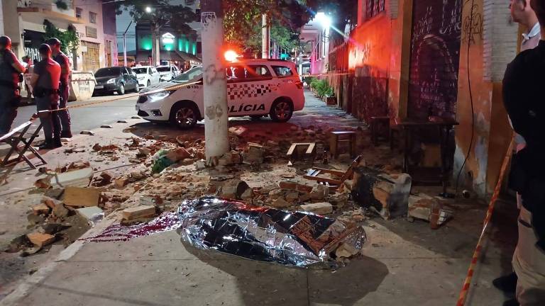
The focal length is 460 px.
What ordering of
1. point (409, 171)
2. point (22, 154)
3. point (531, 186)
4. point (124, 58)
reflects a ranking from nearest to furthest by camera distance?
point (531, 186) < point (409, 171) < point (22, 154) < point (124, 58)

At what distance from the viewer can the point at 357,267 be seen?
3.68m

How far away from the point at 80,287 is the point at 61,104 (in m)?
7.48

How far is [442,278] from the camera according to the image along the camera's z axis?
3.49 m

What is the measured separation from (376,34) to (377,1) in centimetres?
128

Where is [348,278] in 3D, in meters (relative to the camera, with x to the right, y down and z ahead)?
(0.58, 0.95, 3.49)

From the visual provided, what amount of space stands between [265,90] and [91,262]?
9.70 metres

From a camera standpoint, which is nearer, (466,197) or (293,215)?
(293,215)

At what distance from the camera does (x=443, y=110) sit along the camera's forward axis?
7223mm

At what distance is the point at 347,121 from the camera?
13.9 m

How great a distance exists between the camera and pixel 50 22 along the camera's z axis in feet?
96.9

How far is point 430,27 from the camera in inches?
309

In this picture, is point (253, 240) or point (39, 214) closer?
point (253, 240)

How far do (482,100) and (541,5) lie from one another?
360 centimetres

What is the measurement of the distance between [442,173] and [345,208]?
1.53 meters

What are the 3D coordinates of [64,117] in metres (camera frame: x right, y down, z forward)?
(-4.51, -0.78, 9.98)

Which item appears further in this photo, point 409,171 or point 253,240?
point 409,171

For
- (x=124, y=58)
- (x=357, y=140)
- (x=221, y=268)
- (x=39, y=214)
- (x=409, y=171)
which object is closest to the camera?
(x=221, y=268)

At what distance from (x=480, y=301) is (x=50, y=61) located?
863 cm

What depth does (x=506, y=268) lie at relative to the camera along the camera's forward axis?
11.9 ft

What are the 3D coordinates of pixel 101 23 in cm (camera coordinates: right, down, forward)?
(-1438, -1093, 3866)

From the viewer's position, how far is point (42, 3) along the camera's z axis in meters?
27.2

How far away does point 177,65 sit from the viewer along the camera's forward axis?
5922 cm
